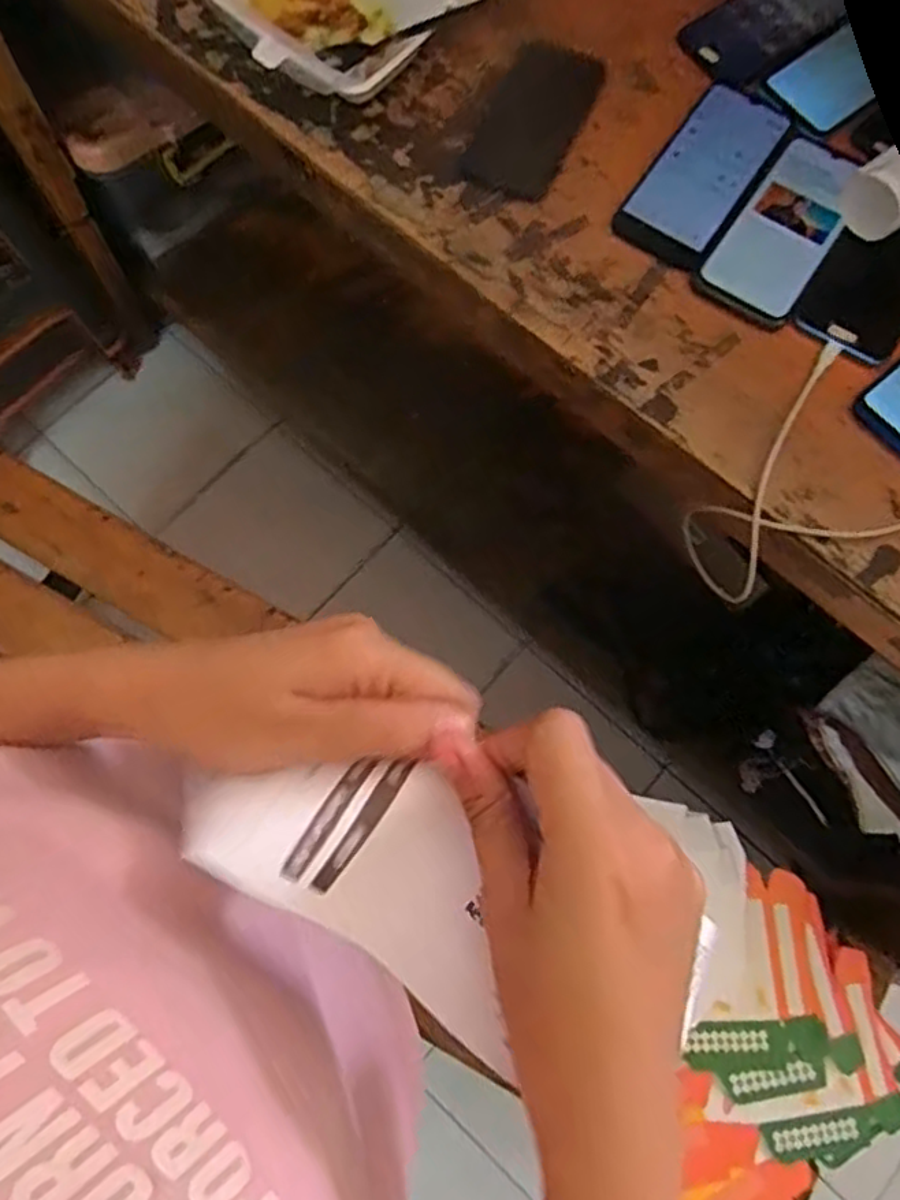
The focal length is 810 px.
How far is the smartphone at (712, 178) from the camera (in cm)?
64.4
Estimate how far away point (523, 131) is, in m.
0.661
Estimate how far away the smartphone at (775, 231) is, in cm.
63.0
